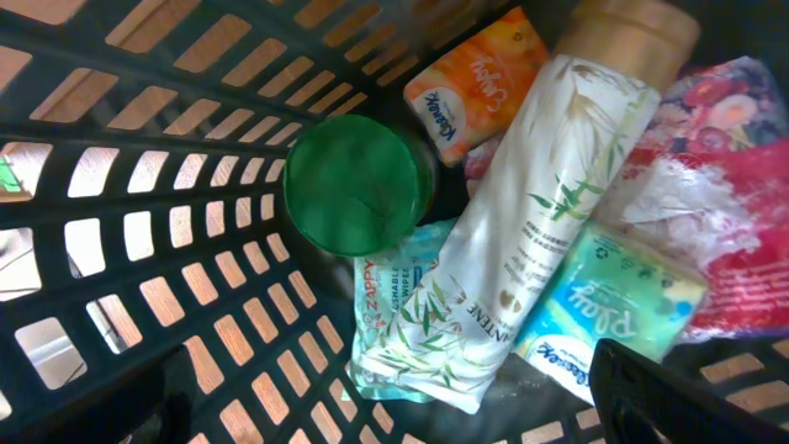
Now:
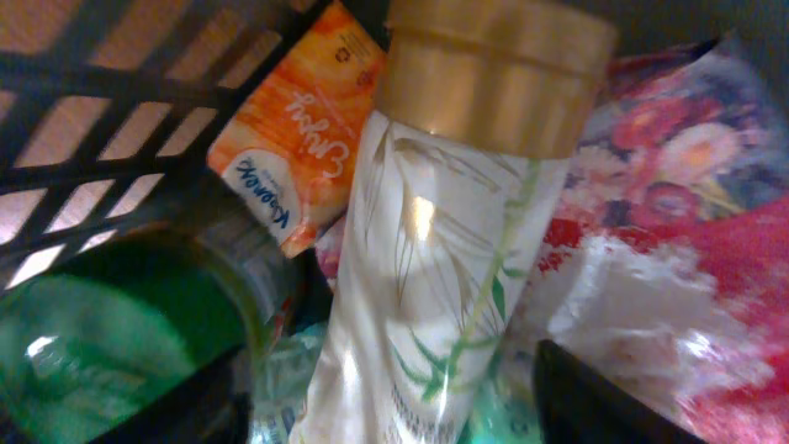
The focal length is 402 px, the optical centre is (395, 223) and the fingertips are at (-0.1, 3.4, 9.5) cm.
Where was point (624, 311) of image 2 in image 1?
[673, 201]
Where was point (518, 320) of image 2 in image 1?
[605, 203]
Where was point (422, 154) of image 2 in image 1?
[589, 72]
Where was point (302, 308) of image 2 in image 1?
[432, 210]
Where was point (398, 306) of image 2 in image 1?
[550, 162]
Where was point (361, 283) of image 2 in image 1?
[514, 162]
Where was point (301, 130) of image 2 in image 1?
[478, 78]
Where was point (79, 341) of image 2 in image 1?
[345, 160]
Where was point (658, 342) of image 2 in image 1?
[694, 216]
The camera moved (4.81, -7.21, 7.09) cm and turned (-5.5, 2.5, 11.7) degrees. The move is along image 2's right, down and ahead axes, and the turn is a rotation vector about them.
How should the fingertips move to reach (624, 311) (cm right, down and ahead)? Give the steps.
In image 1: (673, 201)
Lens distortion: small
Without the rotation = (673, 201) rotated by (5.5, -2.5, -11.7) degrees = (638, 110)
Shift in y = 110 - 311 = -201 px
Pixels from centre = 110 - 223 = -113 px
Depth = (focal length * move down - pixels from centre * move ahead) / shift = (402 * (-7.21) - (-113) * 7.09) / (-201) = (-2898.42 - (-801.17)) / (-201) = -2097.25 / (-201) = 10.4 cm
Right of the camera = (x - centre x) * depth / focal length = (624 - 395) * 10.4 / 402 = 5.9 cm
Down from the camera = (y - centre y) * depth / focal length = (311 - 223) * 10.4 / 402 = 2.3 cm
Offset = (right, down, depth) - fingertips = (5.9, 2.3, 10.4) - (-0.1, 3.4, 9.5) = (6.0, -1.1, 0.9) cm
If I closed now, would that point be between the fingertips? no
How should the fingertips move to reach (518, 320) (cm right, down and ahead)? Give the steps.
In image 1: (605, 203)
Lens distortion: small
Without the rotation = (605, 203) rotated by (5.5, -2.5, -11.7) degrees = (574, 125)
Shift in y = 125 - 320 = -195 px
Pixels from centre = 125 - 223 = -98 px
Depth = (focal length * move down - pixels from centre * move ahead) / shift = (402 * (-7.21) - (-98) * 7.09) / (-195) = (-2898.42 - (-694.82)) / (-195) = -2203.6 / (-195) = 11.3 cm
Right of the camera = (x - centre x) * depth / focal length = (518 - 395) * 11.3 / 402 = 3.5 cm
Down from the camera = (y - centre y) * depth / focal length = (320 - 223) * 11.3 / 402 = 2.7 cm
Offset = (right, down, depth) - fingertips = (3.5, 2.7, 11.3) - (-0.1, 3.4, 9.5) = (3.6, -0.7, 1.8) cm
If I closed now, would that point be between the fingertips? no
